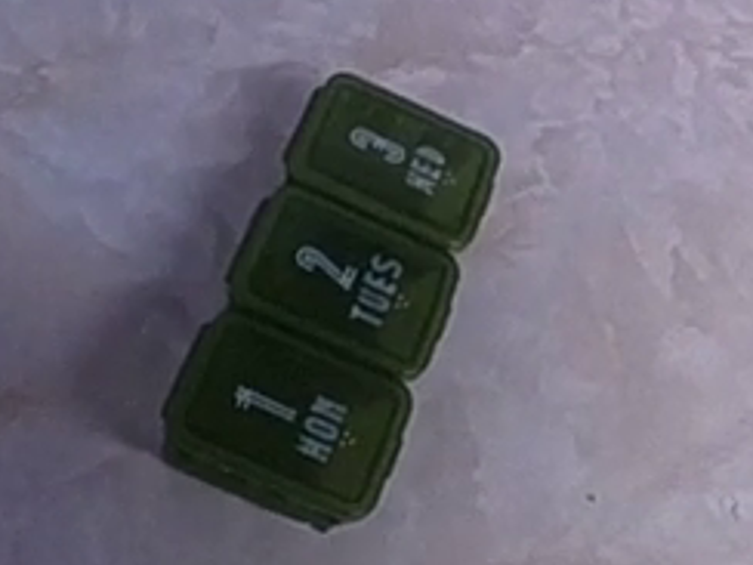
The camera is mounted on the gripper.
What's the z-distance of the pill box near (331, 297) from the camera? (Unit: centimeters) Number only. 20.2
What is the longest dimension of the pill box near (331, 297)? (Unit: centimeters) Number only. 4.2
